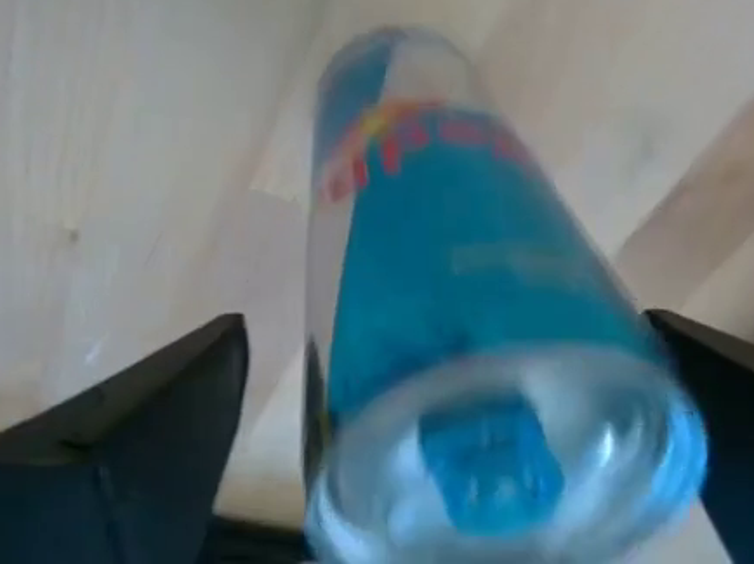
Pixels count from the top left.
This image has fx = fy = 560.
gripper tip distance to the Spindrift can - 1.6 in
